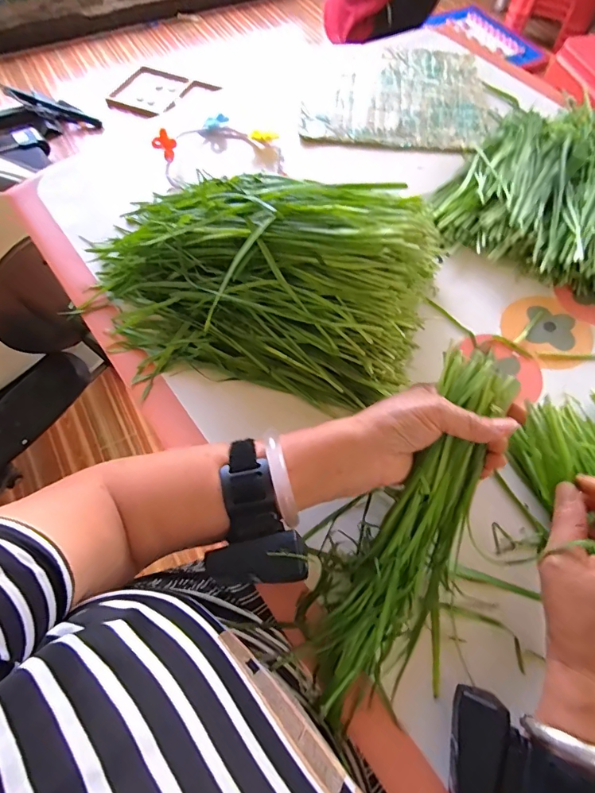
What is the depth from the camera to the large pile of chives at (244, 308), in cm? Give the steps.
Edges: (89, 250), (434, 273)
Physical size across the line of sight ≈ 33.2 cm
Apparent size = √((434 − 89)² + (273 − 250)²) = 346 px
Focal length ≈ 440 px
Distance from the camera = focal length × physical size ÷ apparent size = 440 × 33.2 ÷ 346 = 42.2 cm
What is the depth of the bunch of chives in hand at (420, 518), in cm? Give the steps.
Edges: (453, 347), (365, 681)
Physical size across the line of sight ≈ 27.1 cm
Apparent size = √((453 − 365)² + (681 − 347)²) = 345 px
Distance from the camera = focal length × physical size ÷ apparent size = 440 × 27.1 ÷ 345 = 34.6 cm
